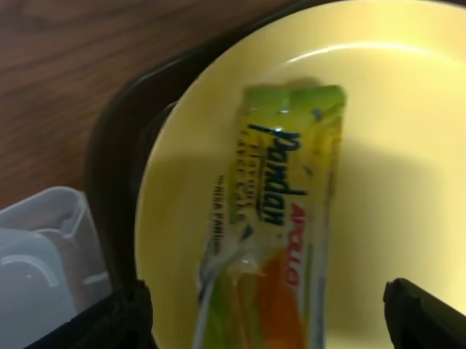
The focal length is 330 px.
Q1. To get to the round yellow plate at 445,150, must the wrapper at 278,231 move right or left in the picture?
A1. Right.

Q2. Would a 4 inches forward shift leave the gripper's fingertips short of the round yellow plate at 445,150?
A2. No.

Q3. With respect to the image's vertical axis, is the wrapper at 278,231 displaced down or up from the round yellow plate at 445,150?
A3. Down.

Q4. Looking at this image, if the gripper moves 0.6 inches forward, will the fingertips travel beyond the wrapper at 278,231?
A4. No.

